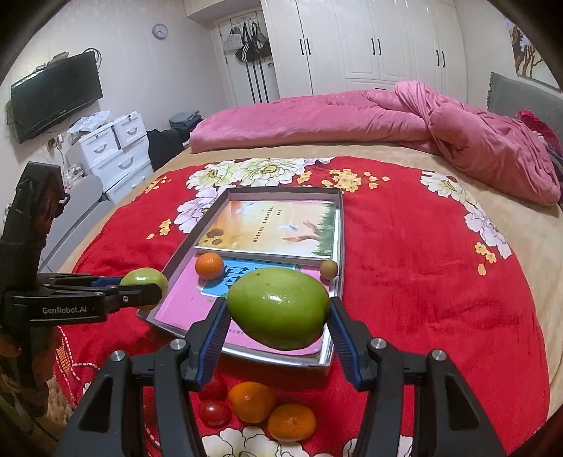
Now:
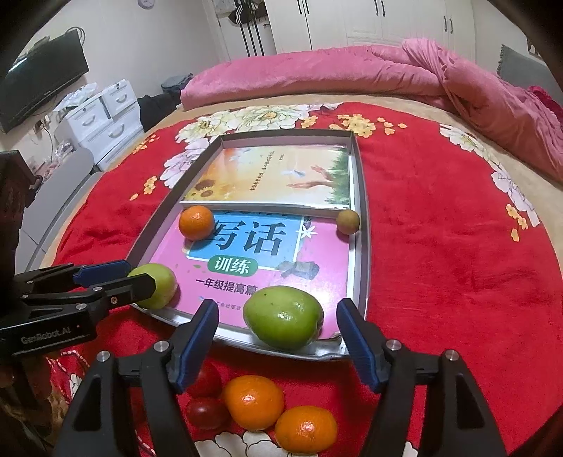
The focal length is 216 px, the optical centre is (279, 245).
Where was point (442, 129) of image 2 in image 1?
[422, 177]
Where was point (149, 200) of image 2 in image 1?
[165, 241]
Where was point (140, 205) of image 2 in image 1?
[158, 244]
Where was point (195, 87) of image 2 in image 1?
[204, 131]
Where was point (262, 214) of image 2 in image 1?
[262, 262]
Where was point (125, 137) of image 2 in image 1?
[133, 170]
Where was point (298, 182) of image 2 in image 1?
[292, 236]
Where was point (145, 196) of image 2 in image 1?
[162, 237]
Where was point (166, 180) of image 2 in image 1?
[181, 225]
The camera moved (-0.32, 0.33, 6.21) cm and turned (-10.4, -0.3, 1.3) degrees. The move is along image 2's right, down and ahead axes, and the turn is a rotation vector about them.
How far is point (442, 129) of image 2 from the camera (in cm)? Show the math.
Same point in image 1: (422, 177)
Lens distortion: too large to triangulate
Estimated depth ≈ 28.6 cm
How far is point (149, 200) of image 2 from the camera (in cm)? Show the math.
Same point in image 1: (165, 241)
Lens distortion: too large to triangulate
Estimated depth ≈ 28.9 cm
